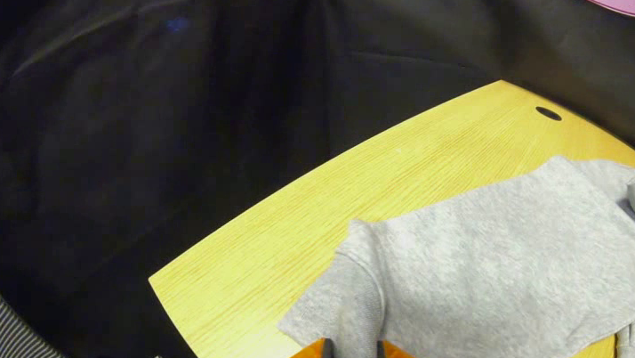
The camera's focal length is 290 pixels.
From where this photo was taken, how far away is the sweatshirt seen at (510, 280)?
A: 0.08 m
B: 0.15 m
B: 0.15 m
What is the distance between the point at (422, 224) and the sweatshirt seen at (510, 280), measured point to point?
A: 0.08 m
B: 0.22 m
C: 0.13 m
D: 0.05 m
A: 0.08 m
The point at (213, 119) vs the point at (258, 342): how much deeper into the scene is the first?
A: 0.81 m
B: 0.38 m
B: 0.38 m
